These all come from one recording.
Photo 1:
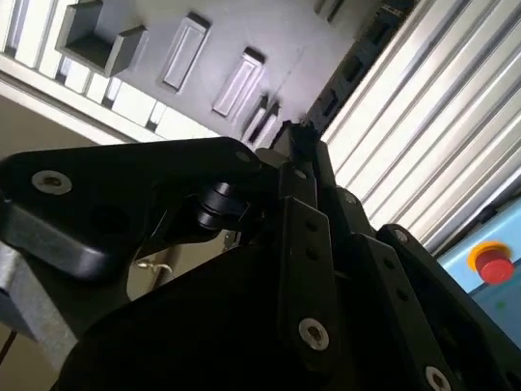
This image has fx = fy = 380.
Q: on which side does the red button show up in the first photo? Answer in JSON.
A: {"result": "right"}
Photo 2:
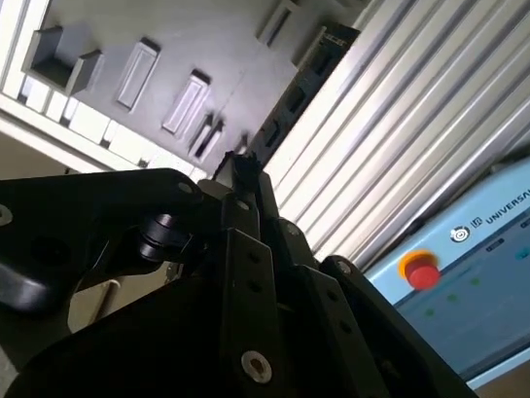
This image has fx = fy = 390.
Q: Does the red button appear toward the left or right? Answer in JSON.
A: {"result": "right"}
